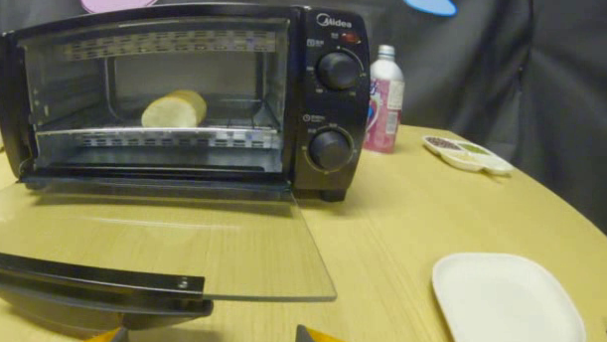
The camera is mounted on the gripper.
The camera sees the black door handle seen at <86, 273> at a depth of 118 mm.
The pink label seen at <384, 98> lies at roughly 520 mm from the camera.
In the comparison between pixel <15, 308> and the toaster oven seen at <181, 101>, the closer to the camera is pixel <15, 308>.
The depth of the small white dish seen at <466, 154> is 563 mm.
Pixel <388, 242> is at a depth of 278 mm.
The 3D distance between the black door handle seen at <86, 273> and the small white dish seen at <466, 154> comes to 614 mm.
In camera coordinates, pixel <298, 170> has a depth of 297 mm.
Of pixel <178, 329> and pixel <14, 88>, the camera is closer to pixel <178, 329>.
